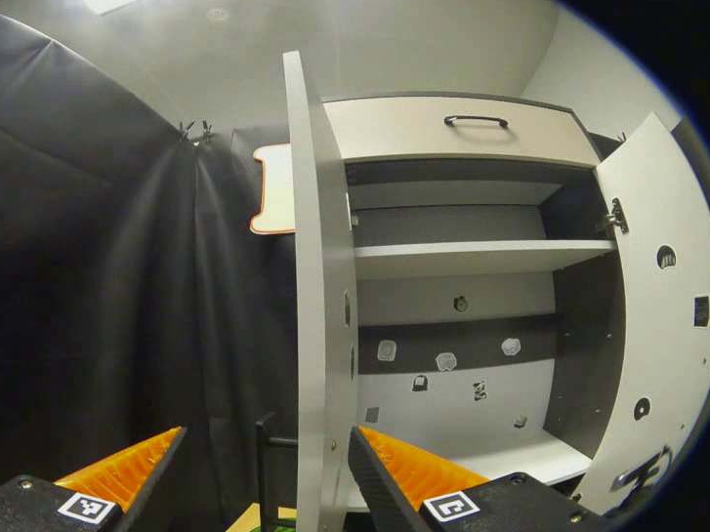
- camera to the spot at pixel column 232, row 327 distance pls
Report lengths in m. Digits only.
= 0.779
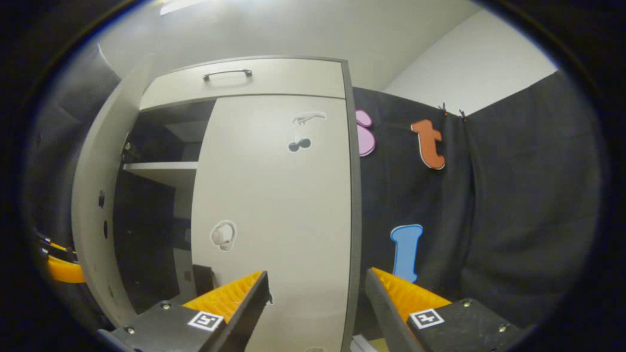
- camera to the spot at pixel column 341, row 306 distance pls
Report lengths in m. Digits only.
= 0.231
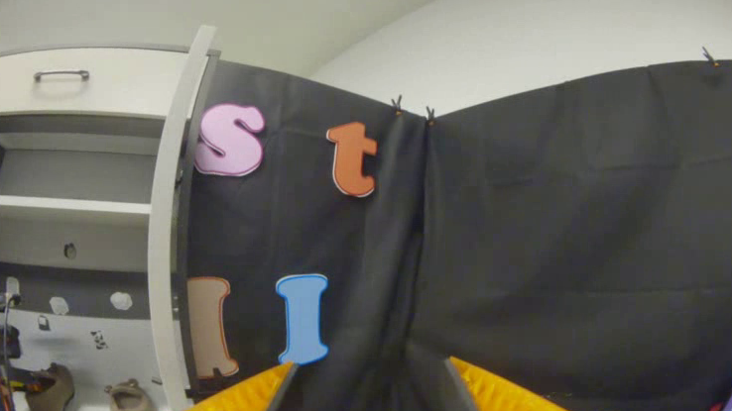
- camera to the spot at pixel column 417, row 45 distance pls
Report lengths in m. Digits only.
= 1.496
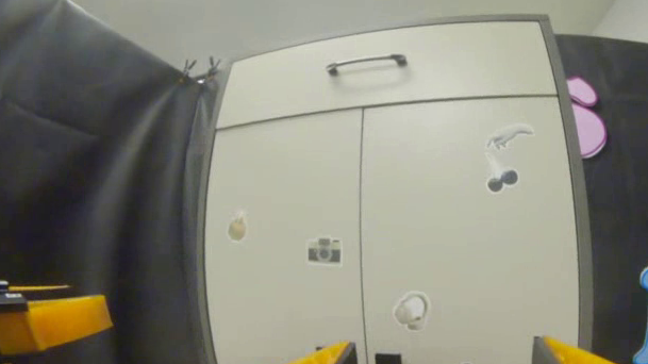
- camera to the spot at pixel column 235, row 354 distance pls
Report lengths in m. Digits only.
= 0.429
